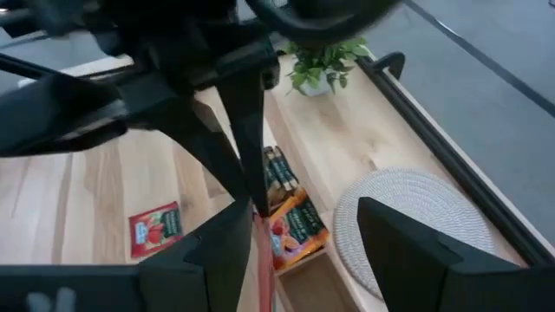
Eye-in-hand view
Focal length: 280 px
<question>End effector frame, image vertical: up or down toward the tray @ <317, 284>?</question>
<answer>Looks like down.</answer>
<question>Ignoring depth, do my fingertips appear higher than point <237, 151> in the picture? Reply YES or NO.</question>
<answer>NO.</answer>
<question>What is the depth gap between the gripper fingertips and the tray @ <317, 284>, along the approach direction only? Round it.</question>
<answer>17 cm or so.</answer>
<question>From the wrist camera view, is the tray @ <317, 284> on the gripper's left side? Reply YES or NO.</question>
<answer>NO</answer>
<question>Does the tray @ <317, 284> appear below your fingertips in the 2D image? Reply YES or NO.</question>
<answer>YES.</answer>
